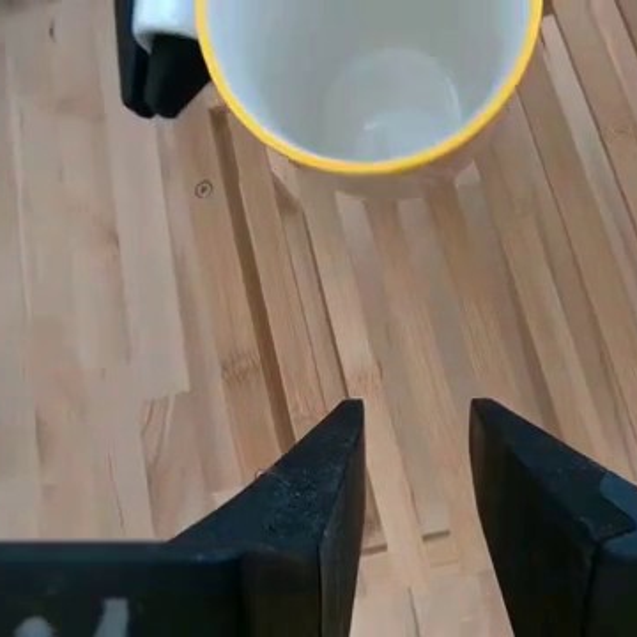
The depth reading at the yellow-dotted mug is 173 mm.
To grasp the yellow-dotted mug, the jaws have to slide left.
